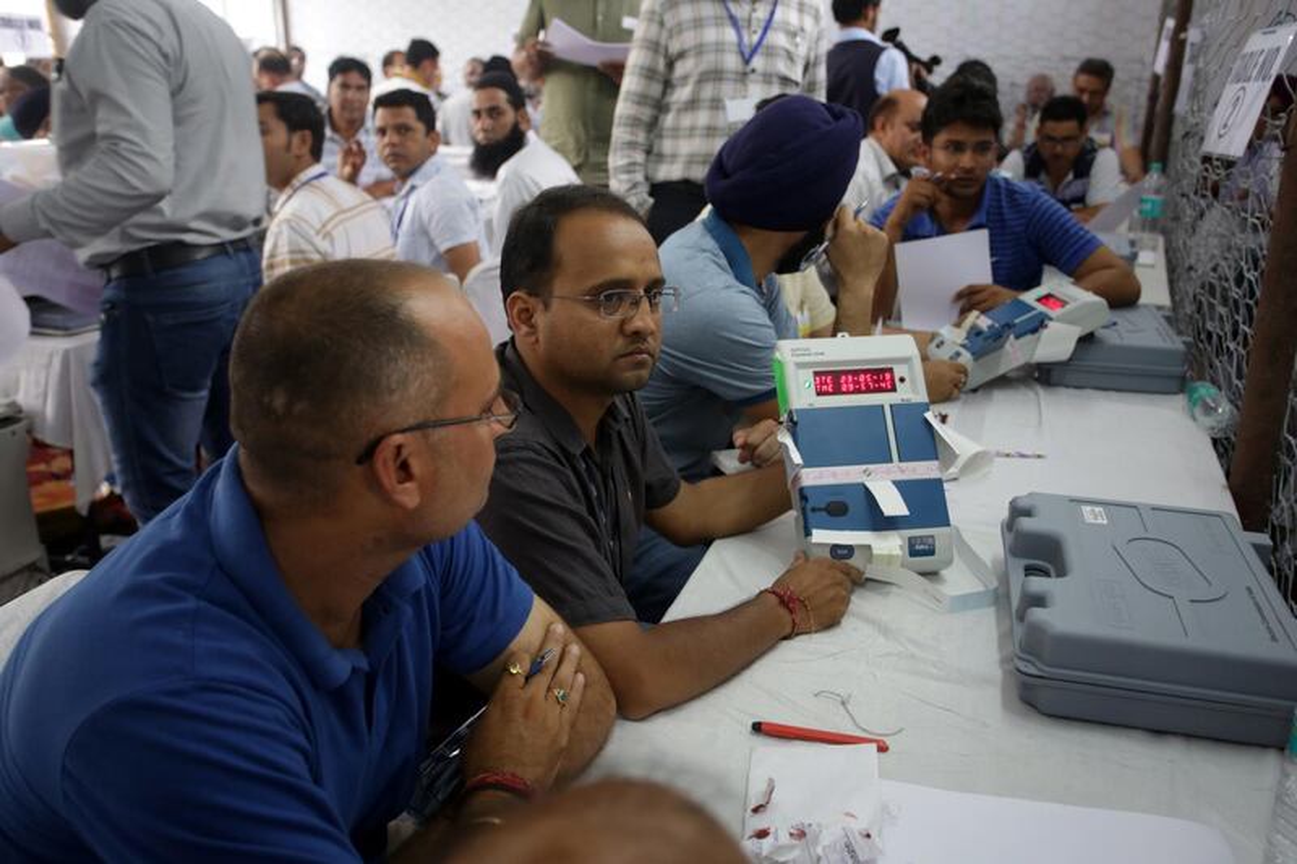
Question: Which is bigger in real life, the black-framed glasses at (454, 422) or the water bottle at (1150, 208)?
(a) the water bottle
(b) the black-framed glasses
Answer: (a)

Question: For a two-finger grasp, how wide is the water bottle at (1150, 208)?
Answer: 0.2 ft

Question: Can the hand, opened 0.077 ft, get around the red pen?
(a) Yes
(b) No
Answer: (a)

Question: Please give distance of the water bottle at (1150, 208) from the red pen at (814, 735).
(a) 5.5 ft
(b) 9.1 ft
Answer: (b)

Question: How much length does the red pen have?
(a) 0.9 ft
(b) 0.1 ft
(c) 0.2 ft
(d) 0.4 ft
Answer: (d)

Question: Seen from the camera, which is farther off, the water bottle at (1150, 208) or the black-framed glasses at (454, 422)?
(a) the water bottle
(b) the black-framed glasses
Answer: (a)

